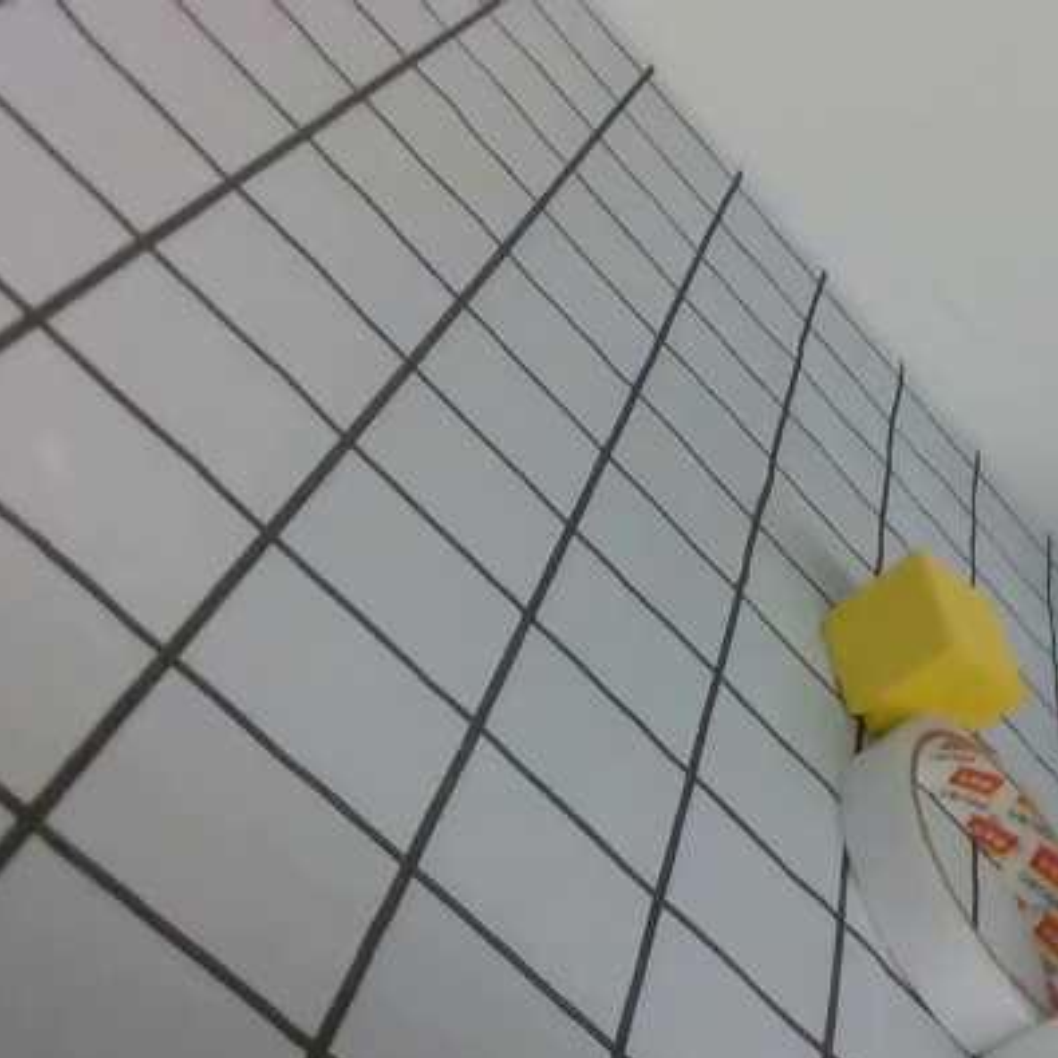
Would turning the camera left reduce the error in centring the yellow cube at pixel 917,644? no
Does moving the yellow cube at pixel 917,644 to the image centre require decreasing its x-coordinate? yes
